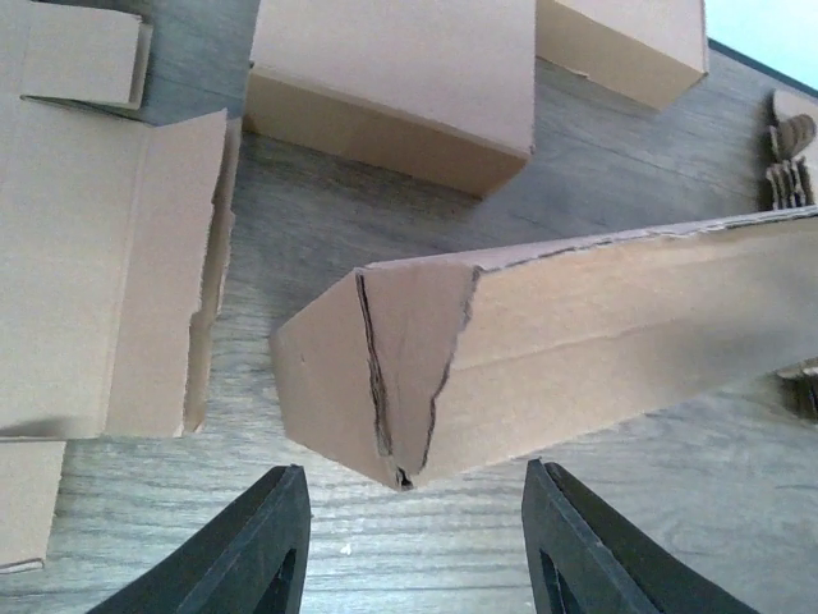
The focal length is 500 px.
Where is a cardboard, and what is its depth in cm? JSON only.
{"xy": [413, 88], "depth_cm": 30.3}
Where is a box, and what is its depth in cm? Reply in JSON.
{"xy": [640, 47], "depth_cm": 42.0}
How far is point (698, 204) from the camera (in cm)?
48.0
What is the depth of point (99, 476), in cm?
25.5
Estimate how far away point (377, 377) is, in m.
0.135
